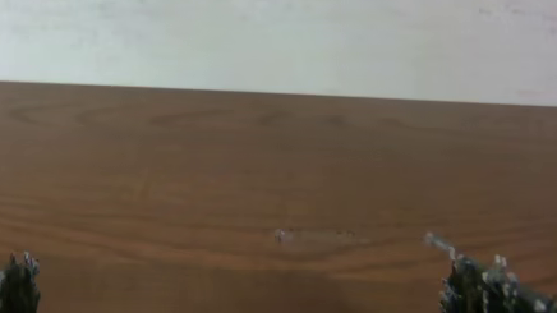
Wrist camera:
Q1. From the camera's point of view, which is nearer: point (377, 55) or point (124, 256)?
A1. point (124, 256)

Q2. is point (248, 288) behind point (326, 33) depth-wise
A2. No.

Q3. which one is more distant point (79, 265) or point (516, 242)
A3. point (516, 242)

